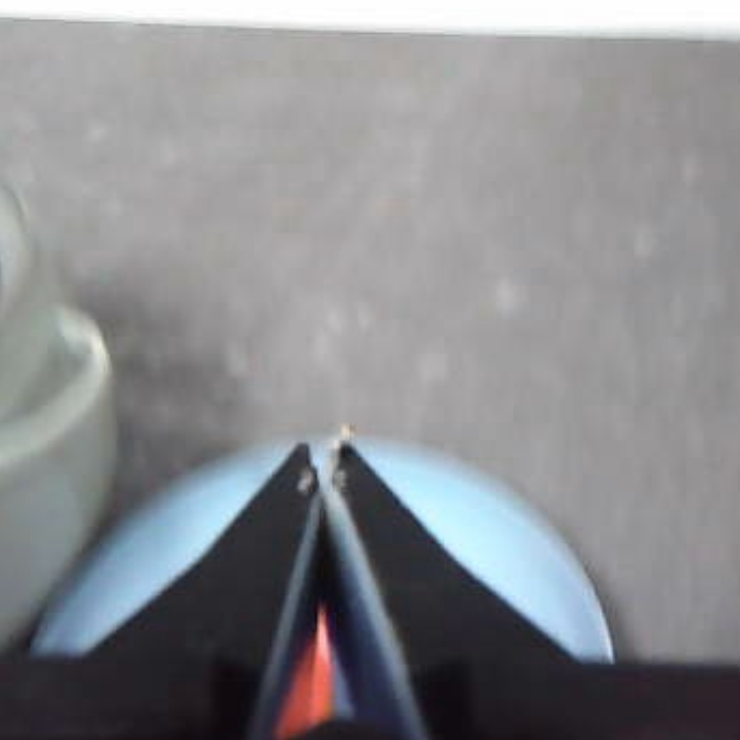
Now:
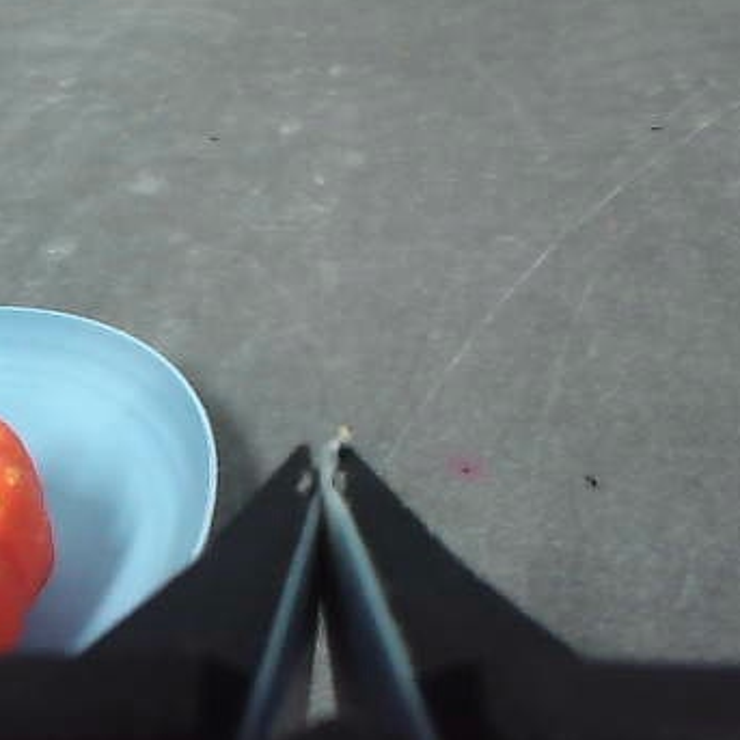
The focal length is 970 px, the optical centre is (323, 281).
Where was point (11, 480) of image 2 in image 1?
hidden
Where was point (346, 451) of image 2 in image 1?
on the gripper
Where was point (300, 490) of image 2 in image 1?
on the gripper
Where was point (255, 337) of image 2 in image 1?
[626, 507]
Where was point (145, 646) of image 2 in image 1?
on the gripper
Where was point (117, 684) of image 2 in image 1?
on the gripper
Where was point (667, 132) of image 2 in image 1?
out of view
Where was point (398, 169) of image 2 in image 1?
out of view
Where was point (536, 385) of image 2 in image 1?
out of view
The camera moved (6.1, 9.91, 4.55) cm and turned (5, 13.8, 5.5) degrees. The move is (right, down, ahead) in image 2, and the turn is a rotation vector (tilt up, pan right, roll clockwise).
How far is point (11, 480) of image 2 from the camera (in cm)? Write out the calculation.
In image 1: hidden, so can't triangulate
Depth ~ 23.4 cm
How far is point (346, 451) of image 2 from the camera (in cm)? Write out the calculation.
In image 1: it moves with the camera, so can't triangulate
Depth ~ 13.5 cm
